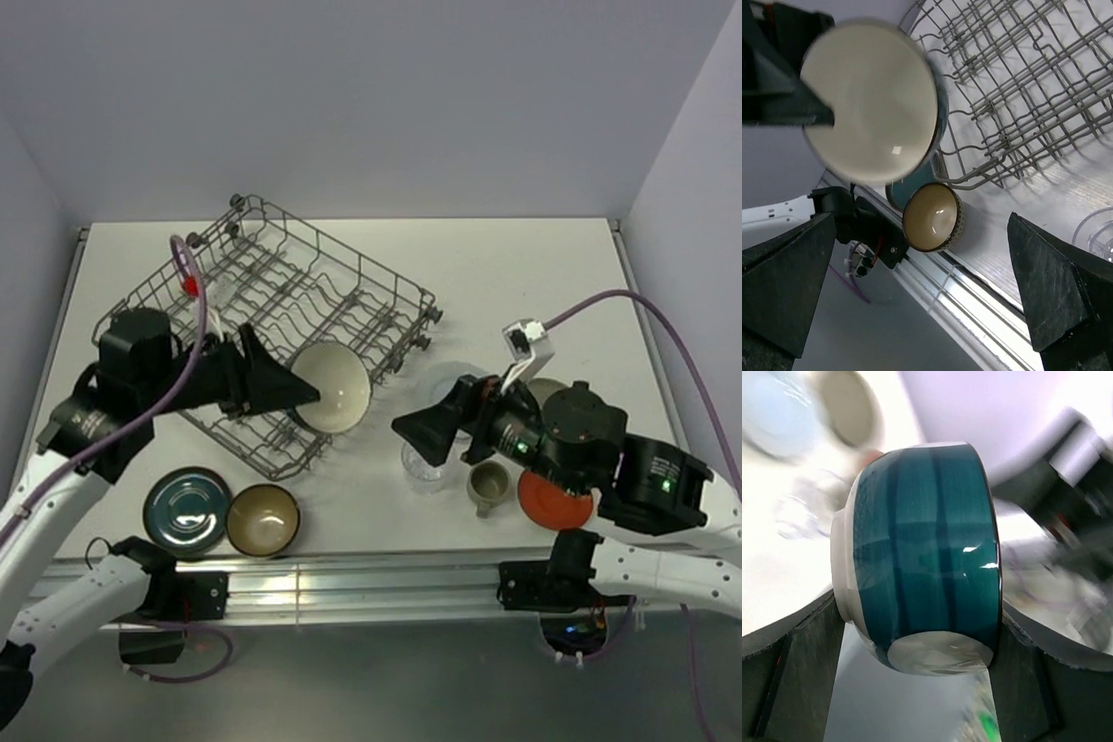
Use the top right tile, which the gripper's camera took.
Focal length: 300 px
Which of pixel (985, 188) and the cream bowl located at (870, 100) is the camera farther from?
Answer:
I'd go with pixel (985, 188).
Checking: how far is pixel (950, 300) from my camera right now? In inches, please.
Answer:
That's 18.8 in.
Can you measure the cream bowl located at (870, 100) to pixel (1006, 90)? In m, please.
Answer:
Roughly 0.354 m in a straight line.
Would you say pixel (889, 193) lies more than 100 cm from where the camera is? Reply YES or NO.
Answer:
NO.
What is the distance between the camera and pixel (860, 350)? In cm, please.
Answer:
Roughly 56.2 cm from the viewpoint.
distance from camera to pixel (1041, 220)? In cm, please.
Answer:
I'd say 42.6 cm.
